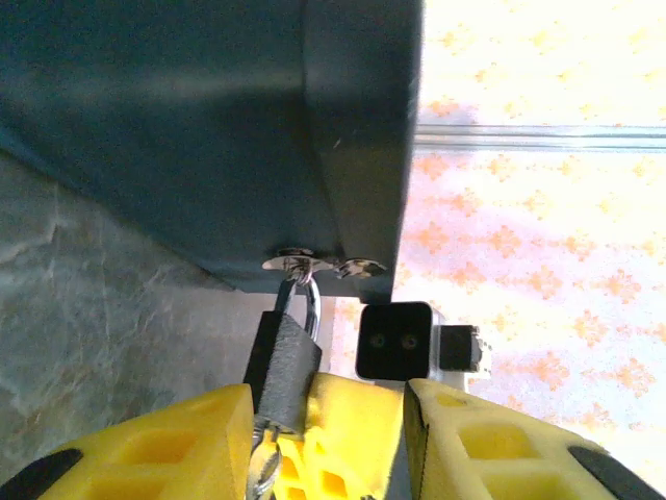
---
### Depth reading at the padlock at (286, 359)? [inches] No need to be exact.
Approximately 4 inches.

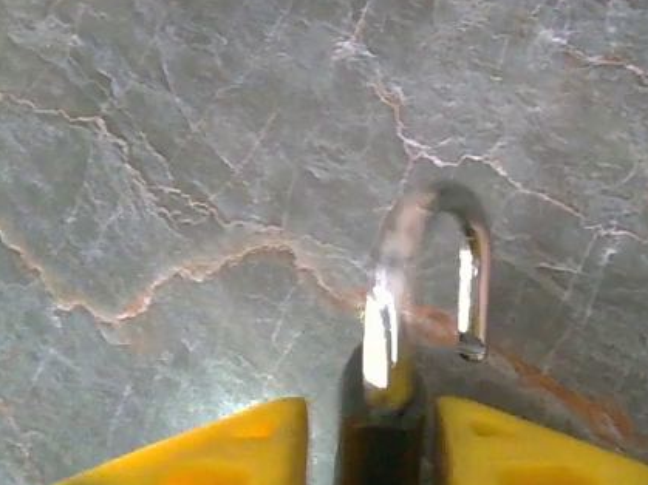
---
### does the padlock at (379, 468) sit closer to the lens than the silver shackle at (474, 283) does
Yes.

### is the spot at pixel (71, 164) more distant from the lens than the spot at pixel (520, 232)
Yes.

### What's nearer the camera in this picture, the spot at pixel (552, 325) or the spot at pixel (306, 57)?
The spot at pixel (552, 325).

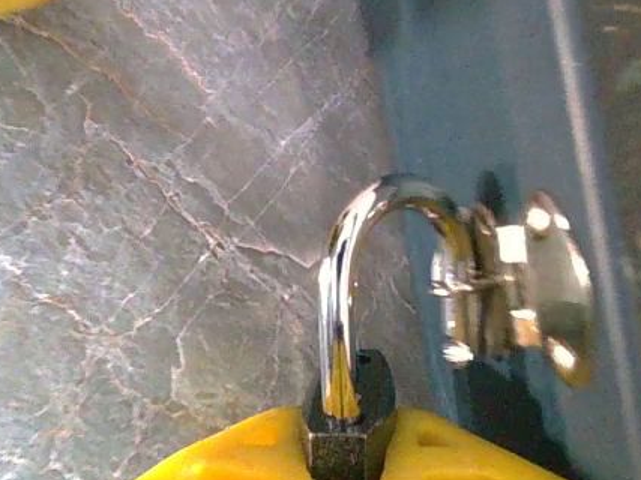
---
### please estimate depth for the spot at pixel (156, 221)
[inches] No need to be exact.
Approximately 5 inches.

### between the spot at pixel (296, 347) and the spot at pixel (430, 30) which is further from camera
The spot at pixel (296, 347).

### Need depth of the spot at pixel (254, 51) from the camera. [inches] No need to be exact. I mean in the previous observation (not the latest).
Approximately 5 inches.

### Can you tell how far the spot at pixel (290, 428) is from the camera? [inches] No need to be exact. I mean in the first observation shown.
Approximately 4 inches.

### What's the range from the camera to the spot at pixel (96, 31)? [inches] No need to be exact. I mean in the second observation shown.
Approximately 6 inches.

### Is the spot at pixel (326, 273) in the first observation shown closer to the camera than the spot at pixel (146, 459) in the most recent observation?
No.

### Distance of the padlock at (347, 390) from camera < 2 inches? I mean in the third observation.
No.

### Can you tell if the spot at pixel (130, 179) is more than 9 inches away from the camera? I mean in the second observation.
No.

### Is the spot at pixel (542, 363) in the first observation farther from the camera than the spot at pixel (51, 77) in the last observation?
Yes.

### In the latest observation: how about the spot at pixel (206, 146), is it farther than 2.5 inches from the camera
Yes.

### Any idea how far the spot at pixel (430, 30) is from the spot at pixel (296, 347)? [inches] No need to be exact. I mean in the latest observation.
Approximately 3 inches.

